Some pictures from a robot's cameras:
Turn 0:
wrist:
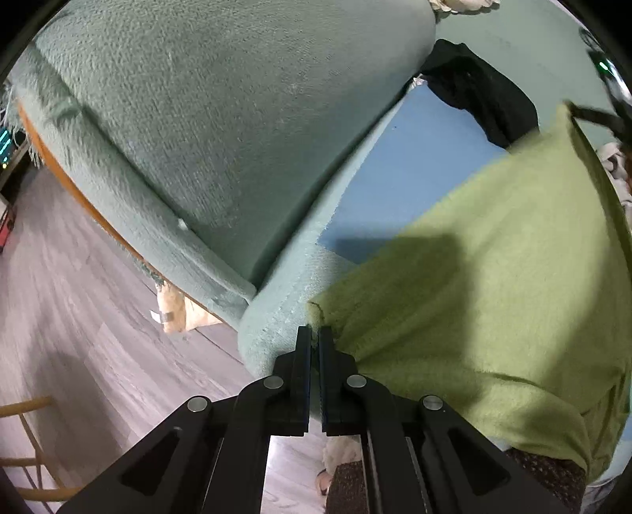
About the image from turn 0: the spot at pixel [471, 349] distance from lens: 117 millimetres
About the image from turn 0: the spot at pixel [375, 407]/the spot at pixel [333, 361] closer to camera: the spot at pixel [375, 407]
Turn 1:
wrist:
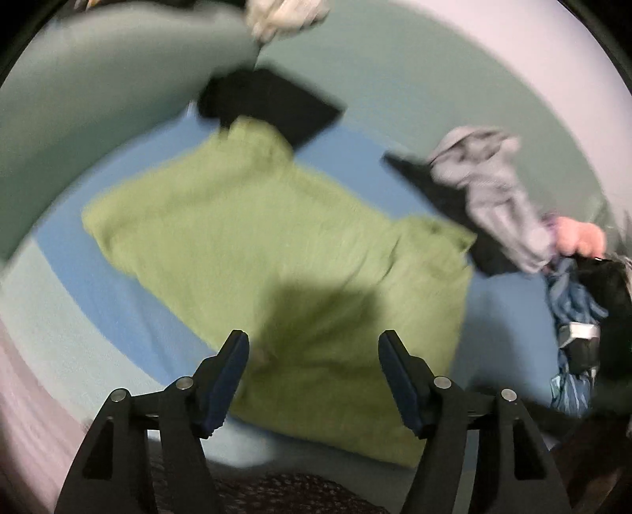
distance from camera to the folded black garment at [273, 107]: 293 millimetres
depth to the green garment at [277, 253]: 203 millimetres
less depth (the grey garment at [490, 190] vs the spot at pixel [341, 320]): the spot at pixel [341, 320]
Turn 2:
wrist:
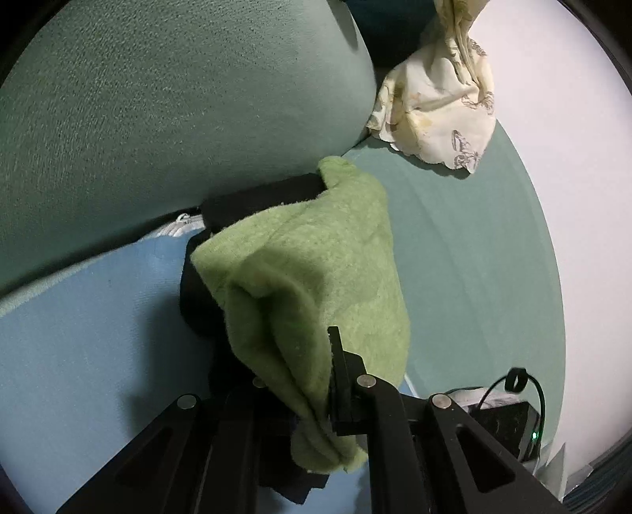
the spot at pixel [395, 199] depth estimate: 315 millimetres
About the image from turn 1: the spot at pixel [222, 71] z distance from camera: 280 millimetres
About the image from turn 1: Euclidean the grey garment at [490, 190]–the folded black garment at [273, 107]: 390 millimetres
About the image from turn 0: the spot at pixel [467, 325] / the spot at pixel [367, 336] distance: 64 millimetres
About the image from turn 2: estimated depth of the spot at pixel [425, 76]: 216 millimetres
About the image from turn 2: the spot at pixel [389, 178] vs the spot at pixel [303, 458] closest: the spot at pixel [303, 458]
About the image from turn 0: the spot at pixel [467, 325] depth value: 123 millimetres
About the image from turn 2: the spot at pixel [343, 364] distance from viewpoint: 87 millimetres
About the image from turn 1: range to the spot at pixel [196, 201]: 198 millimetres
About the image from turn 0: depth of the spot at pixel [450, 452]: 42 millimetres
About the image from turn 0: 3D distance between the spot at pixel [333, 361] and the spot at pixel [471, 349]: 92 millimetres
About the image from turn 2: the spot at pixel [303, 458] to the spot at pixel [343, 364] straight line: 46 millimetres
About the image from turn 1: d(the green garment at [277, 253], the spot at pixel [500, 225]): 365 millimetres
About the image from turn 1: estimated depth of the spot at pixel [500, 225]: 314 millimetres
